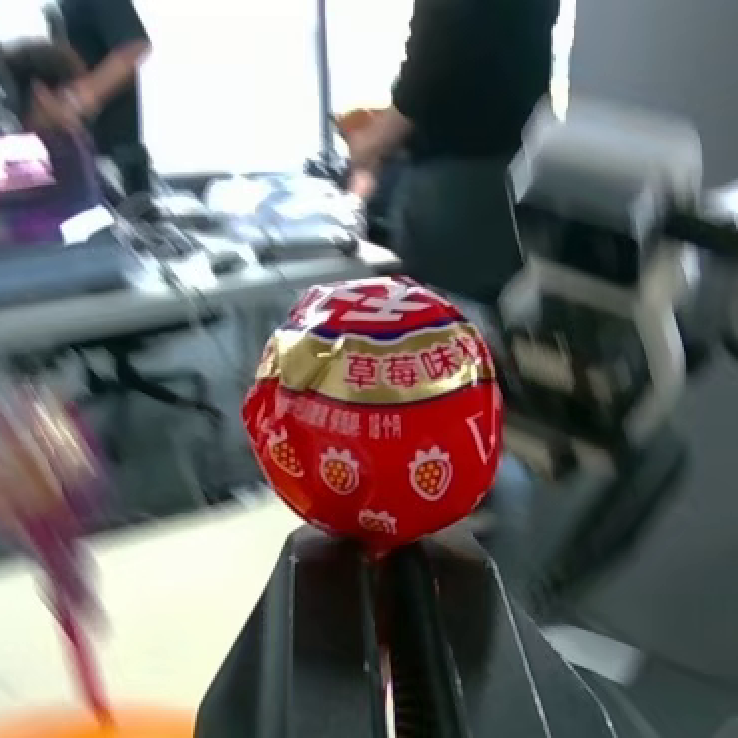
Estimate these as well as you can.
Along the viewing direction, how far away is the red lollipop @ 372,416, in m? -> 0.080
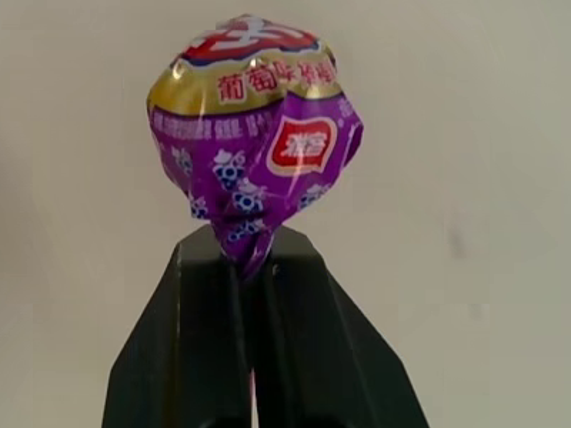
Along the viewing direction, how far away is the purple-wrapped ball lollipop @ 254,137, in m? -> 0.077
